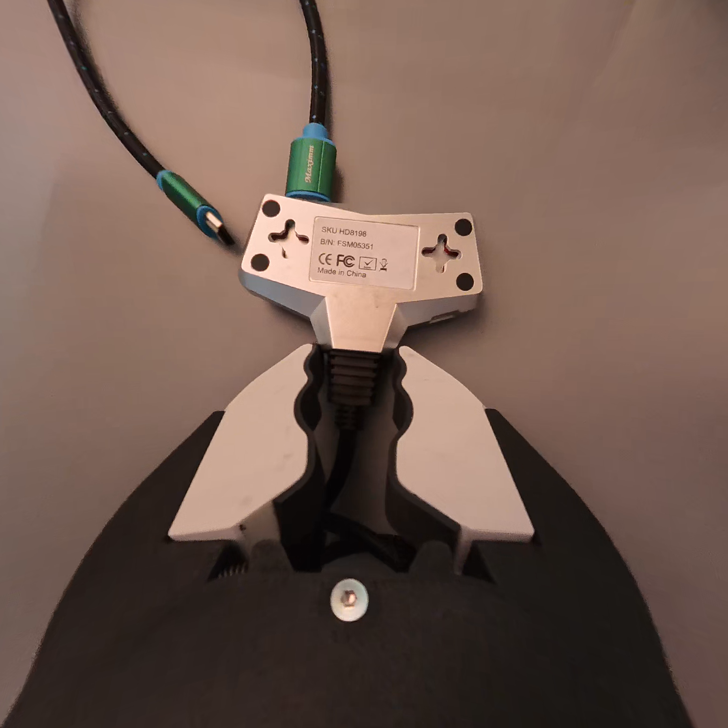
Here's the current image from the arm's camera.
pixel (190, 105) distance to camera	16.1 cm
camera depth of the silver switch at pixel (362, 257)	13.1 cm
the grey worktop at pixel (602, 194) distance from viewpoint	14.6 cm
viewer distance to pixel (71, 494)	15.7 cm
the grey worktop at pixel (602, 194) / the silver switch at pixel (362, 257) distance	11.0 cm
depth excess of pixel (212, 114) over pixel (276, 593)	11.0 cm
